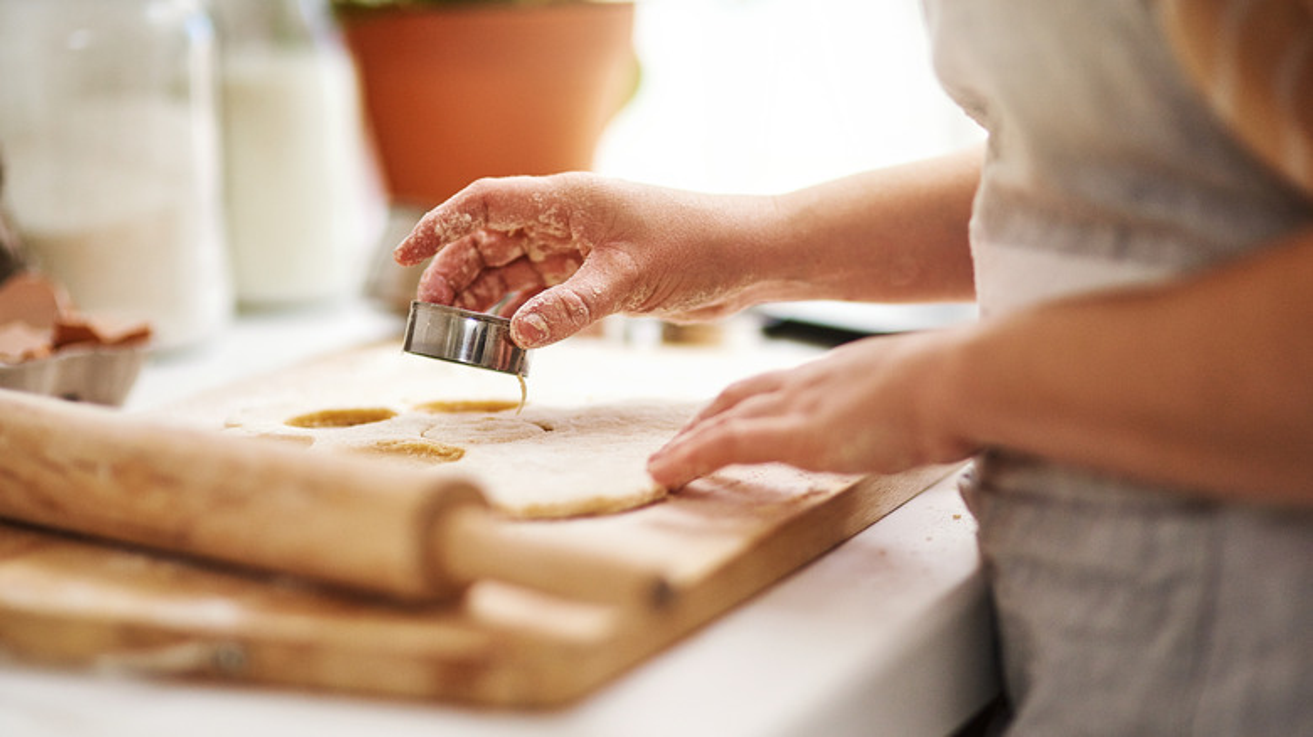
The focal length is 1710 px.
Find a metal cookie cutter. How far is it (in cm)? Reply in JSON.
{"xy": [463, 339], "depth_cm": 79.9}
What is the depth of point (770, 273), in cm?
83.5
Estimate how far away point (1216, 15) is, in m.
0.56
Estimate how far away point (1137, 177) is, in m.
0.61
